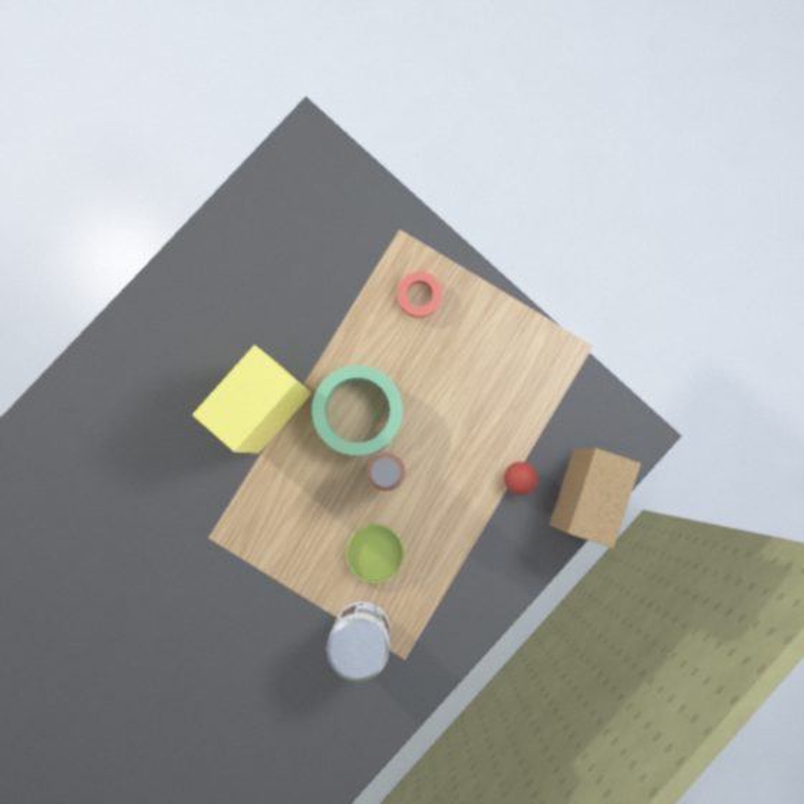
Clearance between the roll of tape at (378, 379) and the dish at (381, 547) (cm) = 8.3
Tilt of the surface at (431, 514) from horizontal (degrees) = 0
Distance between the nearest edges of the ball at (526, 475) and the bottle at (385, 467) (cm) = 11.7
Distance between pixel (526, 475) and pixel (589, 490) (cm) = 10.2
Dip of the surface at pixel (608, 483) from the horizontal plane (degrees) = 0
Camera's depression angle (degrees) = 86
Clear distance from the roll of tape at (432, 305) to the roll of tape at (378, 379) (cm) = 8.0
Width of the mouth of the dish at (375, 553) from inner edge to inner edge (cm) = 6.5
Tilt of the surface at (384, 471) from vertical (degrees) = 90
